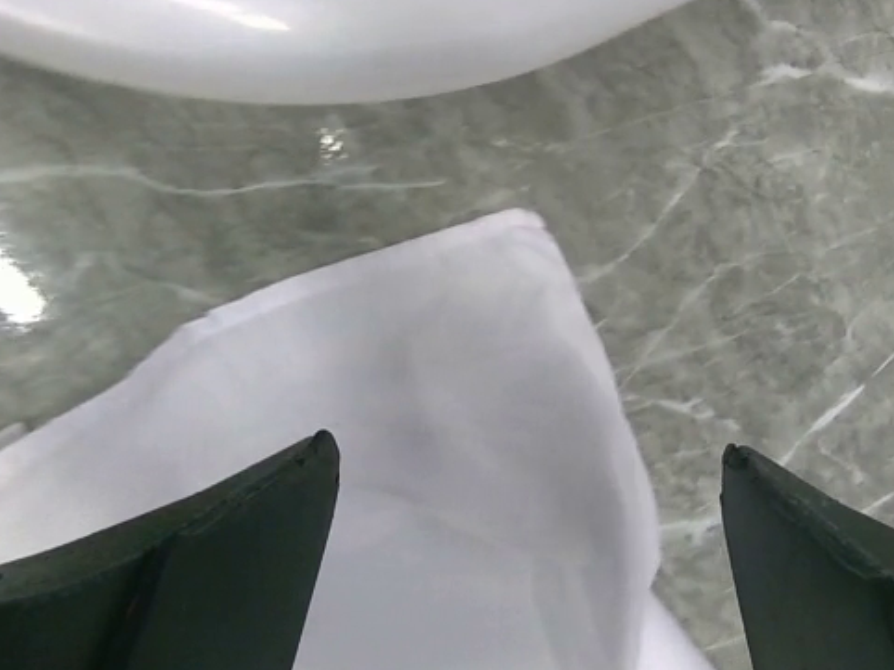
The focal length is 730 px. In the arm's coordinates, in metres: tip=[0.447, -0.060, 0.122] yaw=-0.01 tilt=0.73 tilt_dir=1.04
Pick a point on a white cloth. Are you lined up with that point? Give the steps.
White cloth: pixel (494, 663)
Where the gripper would land if it went straight down: (411, 344)
Error right in the picture ≈ 0.027 m
Error up in the picture ≈ -0.134 m
Picture right, in the arm's axes = (cos(yaw), sin(yaw)) = (cos(-0.01), sin(-0.01)) = (1.000, -0.010)
Picture up, in the arm's axes = (-sin(yaw), cos(yaw)) = (0.010, 1.000)
Move = error right × picture right + error up × picture up = 0.027 × (1.000, -0.010) + (-0.134) × (0.010, 1.000) = (0.026, -0.134) m
Goal = tip + move = (0.447, -0.060) + (0.026, -0.134) = (0.473, -0.194) m
Distance to move = √(0.026² + (-0.134)²) = 0.136 m
Lined up (within 0.02 m)? 0.136 ≥ 0.02, so no
